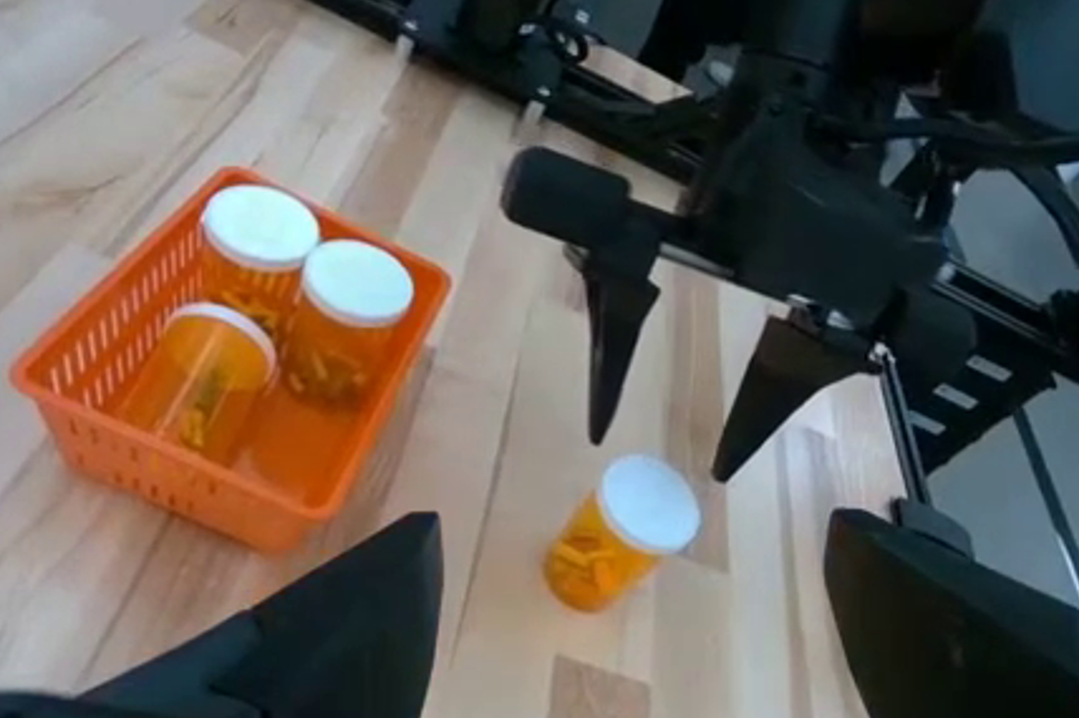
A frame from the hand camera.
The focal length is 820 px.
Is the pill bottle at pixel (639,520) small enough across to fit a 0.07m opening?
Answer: Yes.
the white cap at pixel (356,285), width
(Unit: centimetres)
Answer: 4.4
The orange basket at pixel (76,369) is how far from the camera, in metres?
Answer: 0.289
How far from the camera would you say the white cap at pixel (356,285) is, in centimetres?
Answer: 33.6
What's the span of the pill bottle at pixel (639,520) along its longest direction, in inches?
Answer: 3.1
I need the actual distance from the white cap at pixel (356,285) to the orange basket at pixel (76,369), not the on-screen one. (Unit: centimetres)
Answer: 10.6
